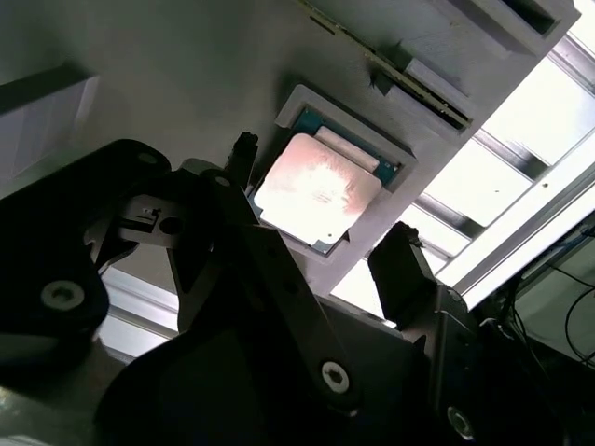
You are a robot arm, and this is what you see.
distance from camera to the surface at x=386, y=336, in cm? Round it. 9 centimetres
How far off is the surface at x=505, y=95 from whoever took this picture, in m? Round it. 0.14 metres
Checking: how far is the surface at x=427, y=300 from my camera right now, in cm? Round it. 12 centimetres
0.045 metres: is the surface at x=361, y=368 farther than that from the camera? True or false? true
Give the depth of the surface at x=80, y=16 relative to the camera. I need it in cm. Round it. 13 centimetres
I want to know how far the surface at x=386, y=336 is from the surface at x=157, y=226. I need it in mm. 65 millimetres
